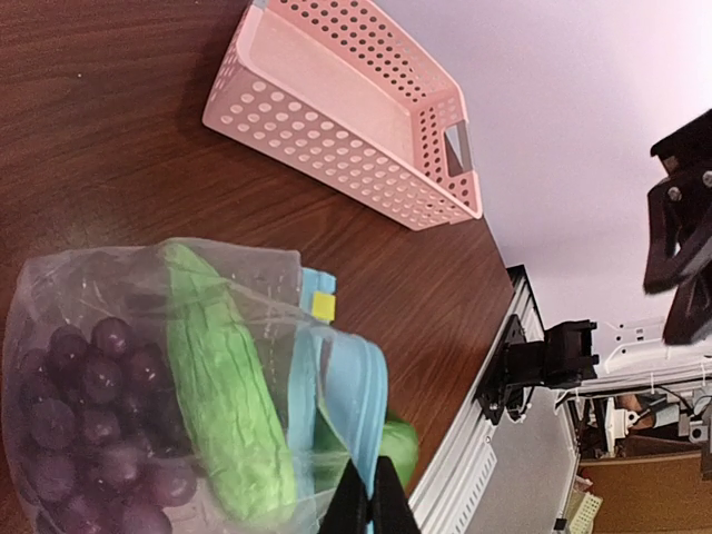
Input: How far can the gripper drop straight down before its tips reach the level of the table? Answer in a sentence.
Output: The tool tip's height over the table is 16.5 cm.
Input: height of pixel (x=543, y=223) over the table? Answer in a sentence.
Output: Relative to the table, the height of pixel (x=543, y=223) is 7.8 cm.
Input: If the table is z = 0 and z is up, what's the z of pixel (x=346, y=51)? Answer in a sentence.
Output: Measured up from the table, pixel (x=346, y=51) is at 1.7 cm.
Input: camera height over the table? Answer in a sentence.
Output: The camera is 23.7 cm above the table.
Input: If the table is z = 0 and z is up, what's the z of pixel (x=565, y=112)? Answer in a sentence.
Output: Pixel (x=565, y=112) is 18.8 cm above the table.
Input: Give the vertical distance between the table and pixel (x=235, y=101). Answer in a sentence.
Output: Relative to the table, the height of pixel (x=235, y=101) is 4.7 cm.
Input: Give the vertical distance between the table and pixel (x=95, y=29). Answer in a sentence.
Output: Measured up from the table, pixel (x=95, y=29) is at 0.0 cm.
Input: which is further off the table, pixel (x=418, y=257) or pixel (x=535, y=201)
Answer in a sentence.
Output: The one that's higher is pixel (x=535, y=201).
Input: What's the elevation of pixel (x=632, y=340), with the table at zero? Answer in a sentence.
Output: Pixel (x=632, y=340) is 20.3 cm above the table.
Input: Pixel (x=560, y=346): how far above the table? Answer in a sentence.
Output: Relative to the table, the height of pixel (x=560, y=346) is 10.5 cm.
